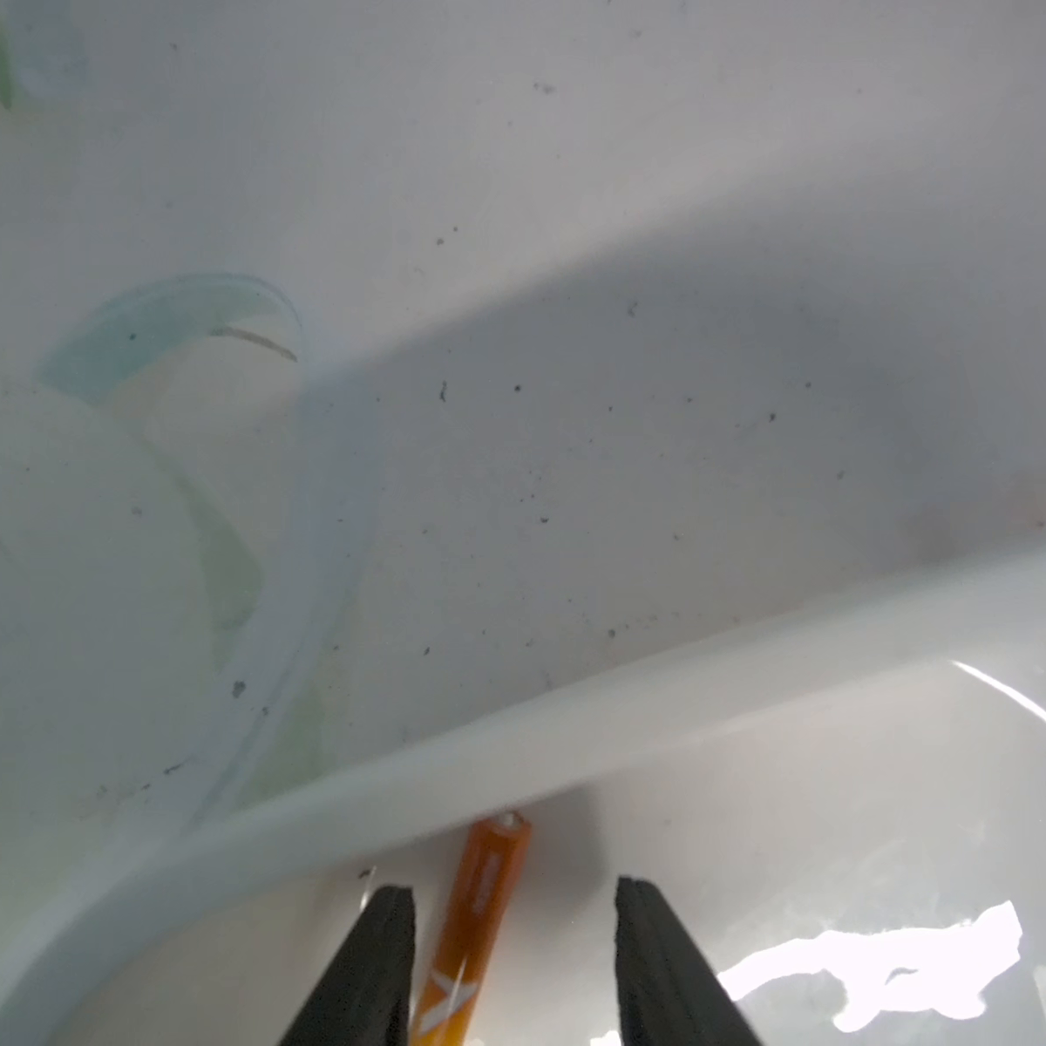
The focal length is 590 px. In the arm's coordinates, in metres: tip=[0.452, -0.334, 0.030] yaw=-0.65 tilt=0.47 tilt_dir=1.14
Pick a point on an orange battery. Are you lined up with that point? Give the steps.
Orange battery: at (499, 837)
Where the gripper would land: (523, 853)
Error right in the image ≈ -0.005 m
Error up in the image ≈ 0.003 m
Image right, in the arm's axes = (cos(yaw), sin(yaw)) = (cos(-0.65), sin(-0.65)) = (0.796, -0.605)
Image up, in the arm's axes = (-sin(yaw), cos(yaw)) = (0.605, 0.796)
Move = error right · image right + error up · image up = -0.005 · (0.796, -0.605) + 0.003 · (0.605, 0.796) = (-0.002, 0.005) m
New position = tip + move = (0.452, -0.334) + (-0.002, 0.005) = (0.450, -0.329) m
Length of the move = √((-0.002)² + 0.005²) = 0.005 m
Lined up (within 0.02 m)? 0.005 < 0.02, so yes
